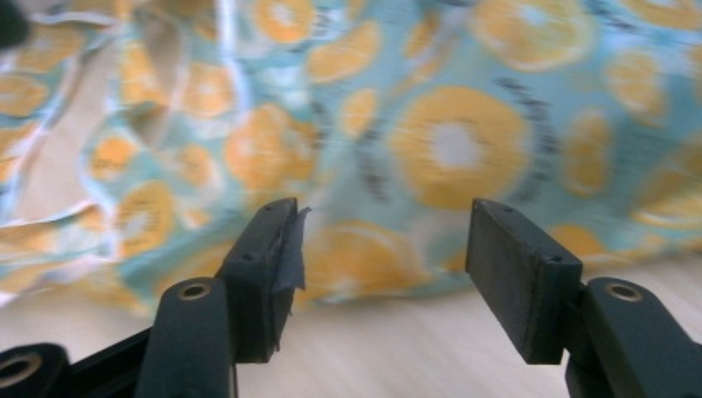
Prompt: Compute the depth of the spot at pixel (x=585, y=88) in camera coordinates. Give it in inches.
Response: 5.5 inches

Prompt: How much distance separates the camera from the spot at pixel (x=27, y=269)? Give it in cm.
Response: 16.1 centimeters

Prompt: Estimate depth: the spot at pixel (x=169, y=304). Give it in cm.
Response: 6.1 centimeters

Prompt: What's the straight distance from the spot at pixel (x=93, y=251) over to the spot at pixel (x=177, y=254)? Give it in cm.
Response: 4.4 centimeters

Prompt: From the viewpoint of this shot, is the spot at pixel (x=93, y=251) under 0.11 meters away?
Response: no

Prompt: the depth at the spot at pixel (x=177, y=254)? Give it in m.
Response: 0.143 meters

